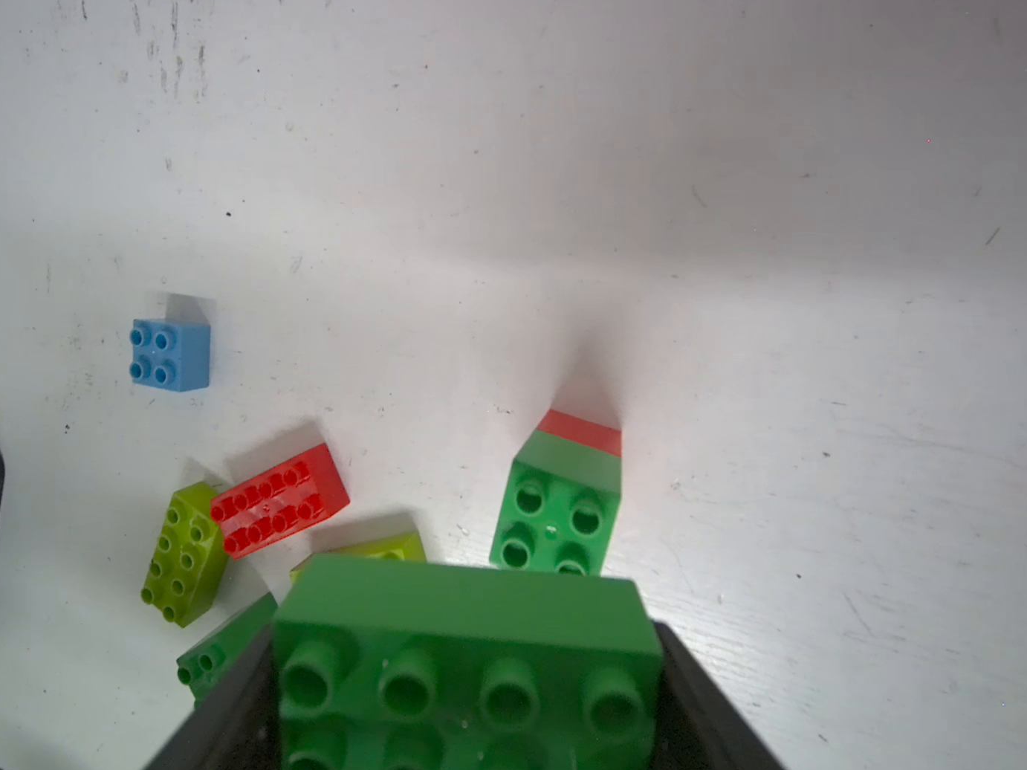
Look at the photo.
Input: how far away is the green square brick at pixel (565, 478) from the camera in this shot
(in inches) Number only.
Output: 5.6
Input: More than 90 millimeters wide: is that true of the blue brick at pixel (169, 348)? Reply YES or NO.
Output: NO
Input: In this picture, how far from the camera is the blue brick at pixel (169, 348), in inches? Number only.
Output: 9.9
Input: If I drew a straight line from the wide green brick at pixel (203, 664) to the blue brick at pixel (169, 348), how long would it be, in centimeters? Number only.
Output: 14.3
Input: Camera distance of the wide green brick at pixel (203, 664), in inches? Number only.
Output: 9.3
